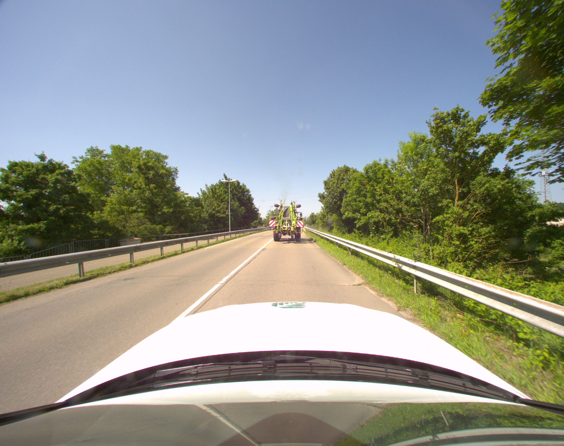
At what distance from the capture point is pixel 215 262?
8.47 meters

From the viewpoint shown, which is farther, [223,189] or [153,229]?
[223,189]

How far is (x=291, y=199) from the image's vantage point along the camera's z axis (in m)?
16.3

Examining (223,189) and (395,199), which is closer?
(395,199)

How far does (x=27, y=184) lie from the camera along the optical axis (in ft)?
45.1

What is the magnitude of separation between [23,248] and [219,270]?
14.2 meters

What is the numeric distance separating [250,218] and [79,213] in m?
33.1

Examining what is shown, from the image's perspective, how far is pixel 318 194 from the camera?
28.5 metres

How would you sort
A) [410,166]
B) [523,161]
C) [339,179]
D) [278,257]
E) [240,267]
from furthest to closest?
[339,179] → [410,166] → [278,257] → [240,267] → [523,161]

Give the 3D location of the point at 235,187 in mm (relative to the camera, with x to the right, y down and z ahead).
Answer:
(-11962, -7928, 49575)

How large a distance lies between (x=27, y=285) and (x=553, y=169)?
530 inches

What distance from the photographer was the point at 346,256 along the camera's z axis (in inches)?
355

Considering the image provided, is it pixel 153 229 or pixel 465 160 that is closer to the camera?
pixel 465 160

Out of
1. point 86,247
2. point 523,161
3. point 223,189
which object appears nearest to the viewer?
point 523,161

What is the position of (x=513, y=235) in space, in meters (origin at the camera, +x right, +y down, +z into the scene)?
(10.66, 0.62, 9.90)

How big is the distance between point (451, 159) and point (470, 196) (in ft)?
6.58

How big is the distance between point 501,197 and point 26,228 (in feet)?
78.7

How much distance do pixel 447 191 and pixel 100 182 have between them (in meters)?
45.2

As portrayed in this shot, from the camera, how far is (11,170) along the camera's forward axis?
13.6 metres

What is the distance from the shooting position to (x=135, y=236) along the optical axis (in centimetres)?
1883

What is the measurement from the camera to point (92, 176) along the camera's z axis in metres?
32.2

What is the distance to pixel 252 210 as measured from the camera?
49.5 metres

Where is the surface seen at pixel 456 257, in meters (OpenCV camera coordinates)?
(8.04, 1.64, 9.94)
